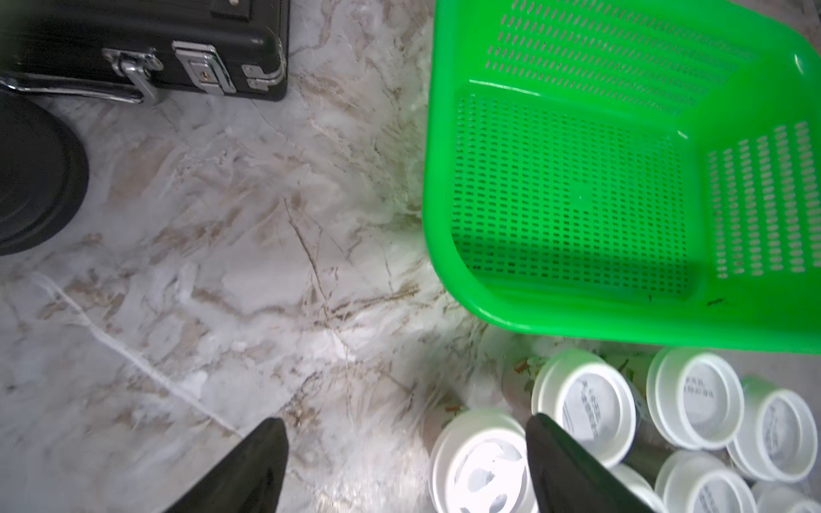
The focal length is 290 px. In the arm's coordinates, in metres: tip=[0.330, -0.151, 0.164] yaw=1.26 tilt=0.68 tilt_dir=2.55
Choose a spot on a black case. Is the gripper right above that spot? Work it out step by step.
Black case: pixel (75, 47)
Going straight down, the gripper lands at: (366, 363)
Offset right in the picture ≈ -0.202 m
Offset up in the picture ≈ 0.203 m
Picture right, in the arm's axes = (cos(yaw), sin(yaw)) = (cos(1.26), sin(1.26)) = (0.306, 0.952)
Picture up, in the arm's axes = (-sin(yaw), cos(yaw)) = (-0.952, 0.306)
Move = offset right · picture right + offset up · picture up = -0.202 · (0.306, 0.952) + 0.203 · (-0.952, 0.306) = (-0.255, -0.130) m
New position = tip + move = (0.330, -0.151) + (-0.255, -0.130) = (0.075, -0.281) m
Length of the move = √((-0.255)² + (-0.130)²) = 0.286 m
Lined up (within 0.02 m)? 0.286 ≥ 0.02, so no
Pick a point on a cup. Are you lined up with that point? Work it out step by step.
Cup: pixel (568, 385)
Going straight down, the gripper lands at: (366, 363)
Offset right in the picture ≈ 0.123 m
Offset up in the picture ≈ -0.008 m
Picture right, in the arm's axes = (cos(yaw), sin(yaw)) = (cos(1.26), sin(1.26)) = (0.306, 0.952)
Picture up, in the arm's axes = (-sin(yaw), cos(yaw)) = (-0.952, 0.306)
Move = offset right · picture right + offset up · picture up = 0.123 · (0.306, 0.952) + (-0.008) · (-0.952, 0.306) = (0.045, 0.115) m
New position = tip + move = (0.330, -0.151) + (0.045, 0.115) = (0.375, -0.036) m
Length of the move = √(0.045² + 0.115²) = 0.123 m
Lined up (within 0.02 m)? 0.123 ≥ 0.02, so no
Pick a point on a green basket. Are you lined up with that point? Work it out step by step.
Green basket: pixel (622, 216)
Going straight down, the gripper lands at: (366, 363)
Offset right in the picture ≈ 0.263 m
Offset up in the picture ≈ 0.132 m
Picture right, in the arm's axes = (cos(yaw), sin(yaw)) = (cos(1.26), sin(1.26)) = (0.306, 0.952)
Picture up, in the arm's axes = (-sin(yaw), cos(yaw)) = (-0.952, 0.306)
Move = offset right · picture right + offset up · picture up = 0.263 · (0.306, 0.952) + 0.132 · (-0.952, 0.306) = (-0.045, 0.291) m
New position = tip + move = (0.330, -0.151) + (-0.045, 0.291) = (0.285, 0.140) m
Length of the move = √((-0.045)² + 0.291²) = 0.294 m
Lined up (within 0.02 m)? 0.294 ≥ 0.02, so no
